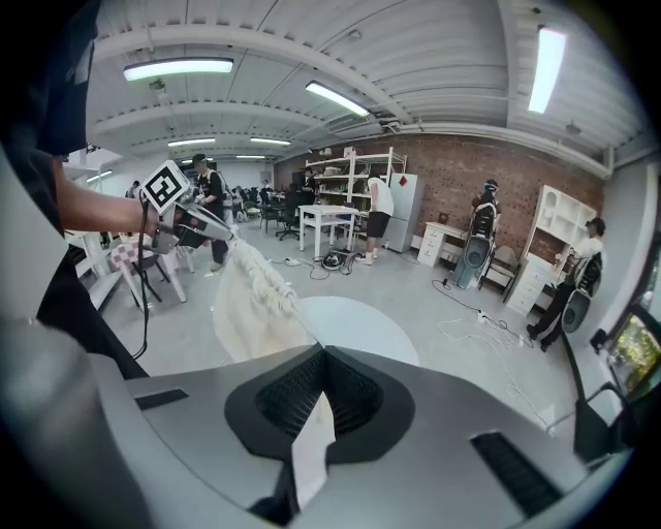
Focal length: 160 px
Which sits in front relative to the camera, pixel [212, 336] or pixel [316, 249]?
When pixel [212, 336] and pixel [316, 249] are compared by distance to the camera, the closer is pixel [212, 336].

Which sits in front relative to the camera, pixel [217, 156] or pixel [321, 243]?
When pixel [217, 156] and pixel [321, 243] are compared by distance to the camera, the closer is pixel [321, 243].

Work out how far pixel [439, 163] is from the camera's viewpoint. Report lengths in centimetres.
Along the camera's viewing axis, pixel [439, 163] is 219 cm out.

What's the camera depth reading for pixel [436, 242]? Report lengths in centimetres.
Seen from the camera, pixel [436, 242] lies at a depth of 231 cm.

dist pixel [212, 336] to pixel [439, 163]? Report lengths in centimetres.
The segment joining pixel [212, 336] and pixel [439, 163] has a length of 412 cm.

